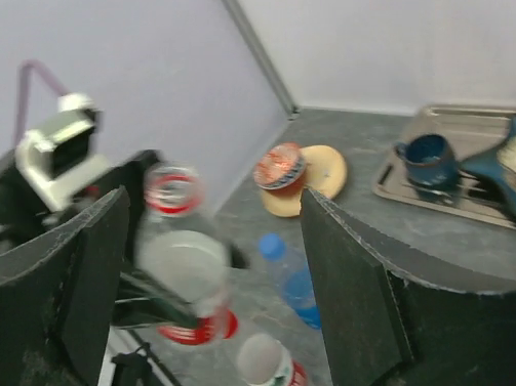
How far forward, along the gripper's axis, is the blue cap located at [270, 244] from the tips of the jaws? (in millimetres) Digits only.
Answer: 153
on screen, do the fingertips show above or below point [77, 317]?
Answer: above
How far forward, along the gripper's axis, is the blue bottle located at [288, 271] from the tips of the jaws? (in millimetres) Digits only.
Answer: 128
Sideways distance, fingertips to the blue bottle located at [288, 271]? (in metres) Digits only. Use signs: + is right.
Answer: 0.093
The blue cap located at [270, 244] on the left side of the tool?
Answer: no
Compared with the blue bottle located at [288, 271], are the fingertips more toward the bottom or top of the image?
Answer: top
